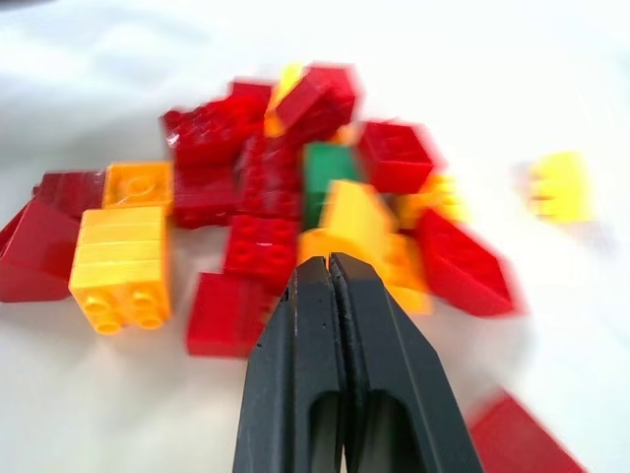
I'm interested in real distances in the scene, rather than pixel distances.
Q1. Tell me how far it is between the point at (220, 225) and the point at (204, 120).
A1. 5.5 centimetres.

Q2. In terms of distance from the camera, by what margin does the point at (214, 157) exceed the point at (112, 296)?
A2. 5.7 centimetres.

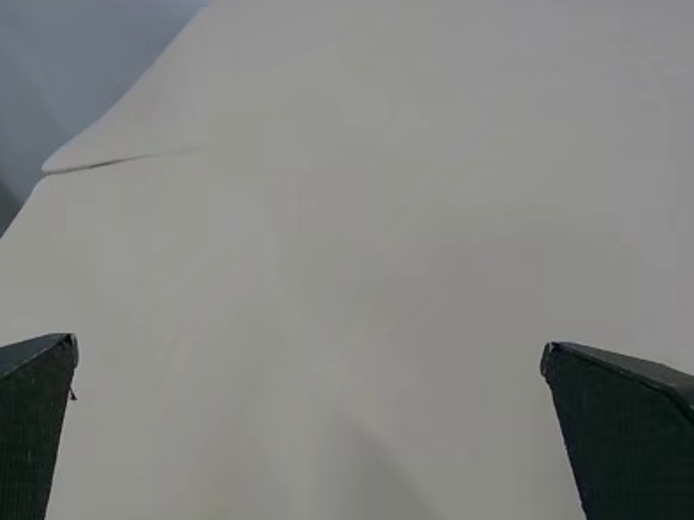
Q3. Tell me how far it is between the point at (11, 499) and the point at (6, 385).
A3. 1.3 centimetres.

